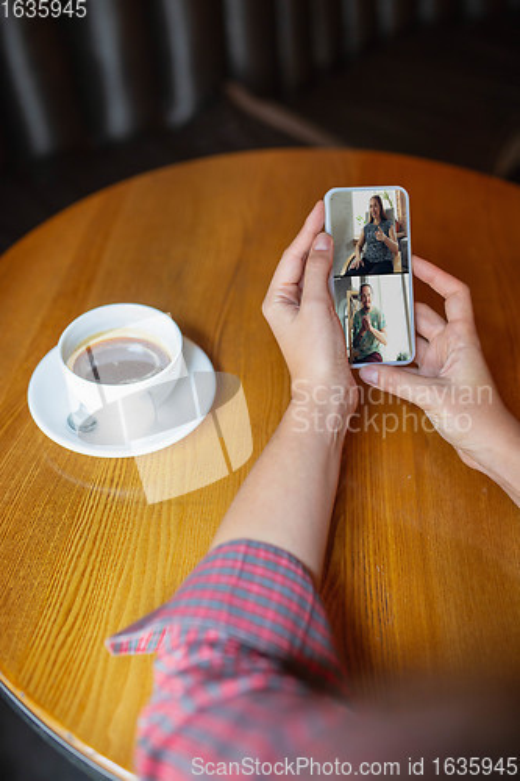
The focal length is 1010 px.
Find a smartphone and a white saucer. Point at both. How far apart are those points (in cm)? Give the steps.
Smartphone: pixel (372, 272), depth ~ 81.0 cm
White saucer: pixel (161, 431), depth ~ 75.7 cm
Difference across the image ~ 20.6 cm
Depth difference = 81.0 - 75.7 = 5.3 cm
Distance = sqrt(difference across the image**2 + depth difference**2) = sqrt(20.6**2 + 5.3**2) = 21.3 cm
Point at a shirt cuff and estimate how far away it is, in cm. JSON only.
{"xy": [244, 609], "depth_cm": 62.7}
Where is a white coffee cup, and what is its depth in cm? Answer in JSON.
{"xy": [127, 395], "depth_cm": 72.9}
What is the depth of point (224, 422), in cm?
77.7
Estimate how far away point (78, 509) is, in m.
0.724
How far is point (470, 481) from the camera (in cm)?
74.7
